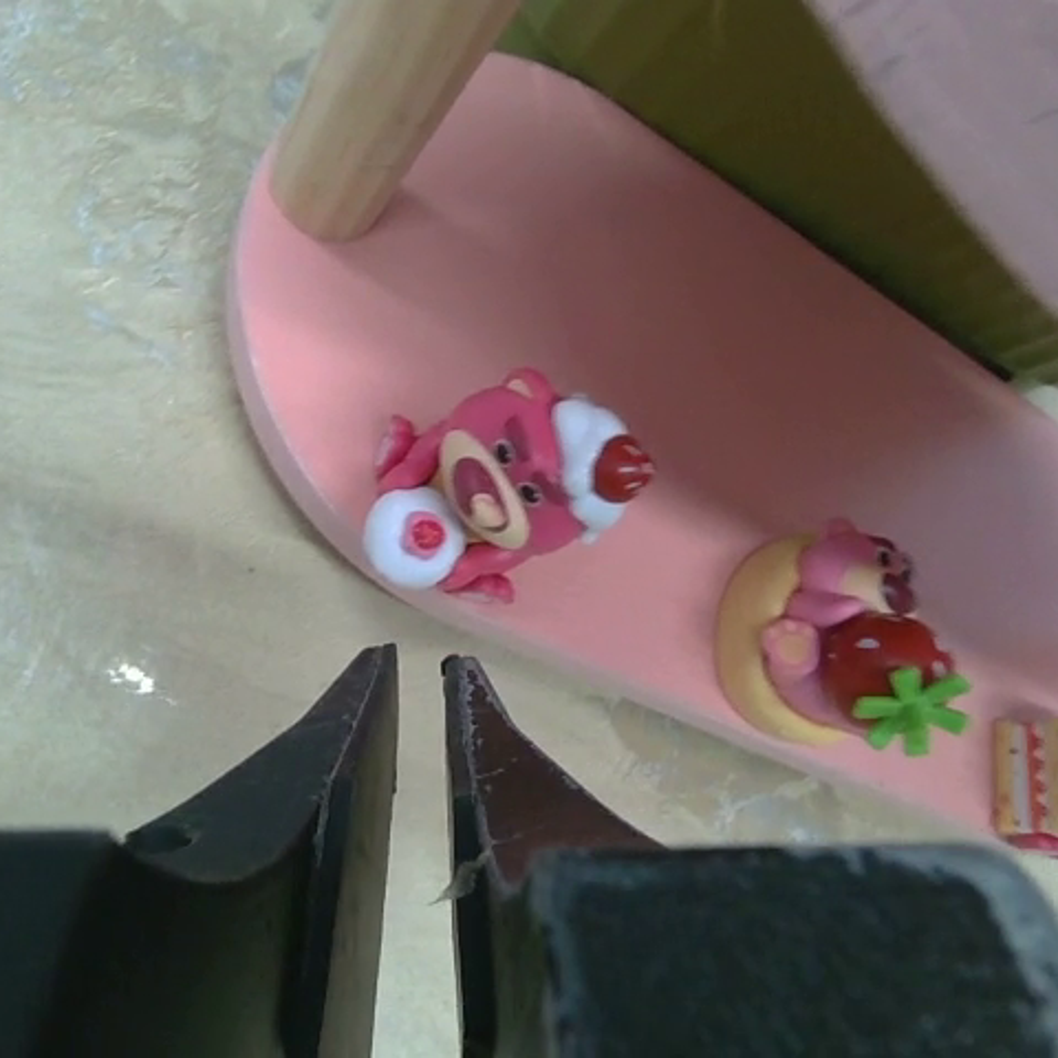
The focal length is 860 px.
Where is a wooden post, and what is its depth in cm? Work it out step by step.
Pixel: (378, 111)
Opposite edges: (319, 54), (432, 131)
Span in pixels = √((432 - 319)² + (131 - 54)²) = 137 px
Physical span ≈ 2.7 cm
Distance = focal length × physical span / span in pixels = 860 × 2.7 / 137 = 16.9 cm
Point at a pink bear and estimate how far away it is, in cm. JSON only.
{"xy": [508, 479], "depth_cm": 17.2}
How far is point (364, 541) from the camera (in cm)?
19.0
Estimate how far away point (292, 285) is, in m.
0.21
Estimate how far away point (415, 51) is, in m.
0.16
